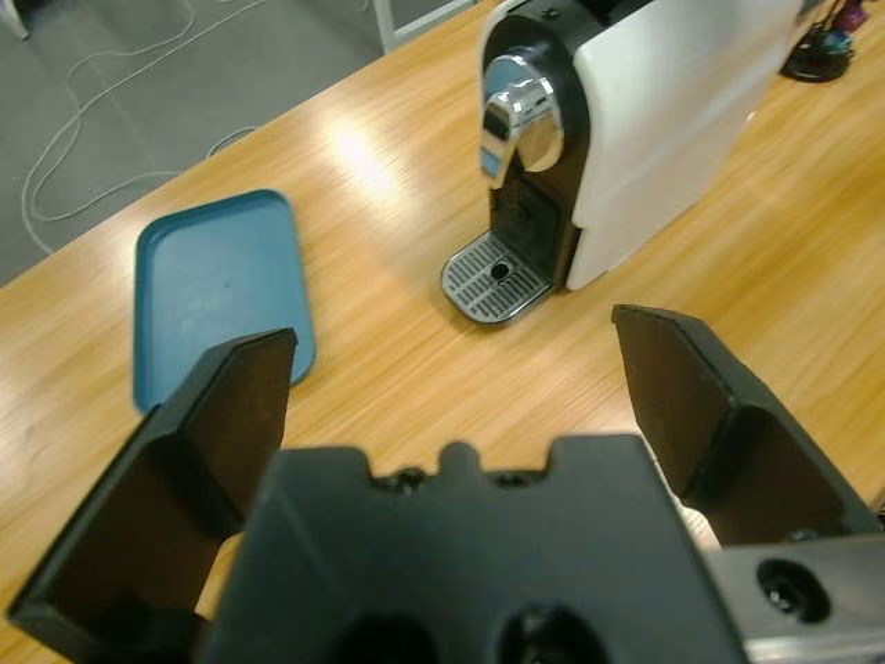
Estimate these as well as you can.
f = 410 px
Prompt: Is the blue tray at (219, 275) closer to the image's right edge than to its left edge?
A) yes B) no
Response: B)

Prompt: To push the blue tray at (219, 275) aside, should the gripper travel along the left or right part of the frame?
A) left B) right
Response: A)

